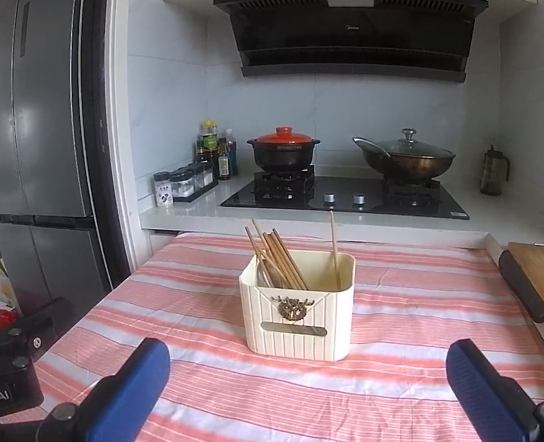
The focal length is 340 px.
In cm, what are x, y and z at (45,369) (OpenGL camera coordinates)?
(-39.5, -24.1, -43.6)

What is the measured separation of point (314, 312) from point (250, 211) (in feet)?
1.852

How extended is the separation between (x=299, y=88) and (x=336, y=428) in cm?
126.6

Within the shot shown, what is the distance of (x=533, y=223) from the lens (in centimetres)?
80.0

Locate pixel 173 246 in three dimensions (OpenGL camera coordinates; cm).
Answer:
(-27.1, -6.7, -89.6)

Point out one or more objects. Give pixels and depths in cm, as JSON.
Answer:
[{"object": "stove", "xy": [345, 196], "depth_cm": 108.0}, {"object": "fridge", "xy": [39, 108], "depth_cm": 94.3}, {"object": "wok", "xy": [404, 160], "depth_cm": 93.1}, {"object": "red-lidded pot", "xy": [284, 149], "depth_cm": 108.3}, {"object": "chopsticks", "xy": [280, 259], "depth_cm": 55.0}]

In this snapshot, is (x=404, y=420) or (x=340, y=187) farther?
(x=340, y=187)

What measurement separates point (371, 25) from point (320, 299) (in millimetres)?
1029

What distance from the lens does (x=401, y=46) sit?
3.419 ft

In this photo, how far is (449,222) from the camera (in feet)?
2.731

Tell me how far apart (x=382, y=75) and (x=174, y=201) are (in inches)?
36.87

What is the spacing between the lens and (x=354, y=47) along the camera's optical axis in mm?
1094

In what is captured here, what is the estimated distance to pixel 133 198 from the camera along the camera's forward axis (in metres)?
0.981

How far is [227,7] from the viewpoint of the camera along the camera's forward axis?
0.978 metres

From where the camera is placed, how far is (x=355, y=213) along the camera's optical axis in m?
0.927

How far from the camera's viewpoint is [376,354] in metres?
0.467

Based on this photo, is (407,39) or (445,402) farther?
(407,39)

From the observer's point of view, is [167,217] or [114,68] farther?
[167,217]
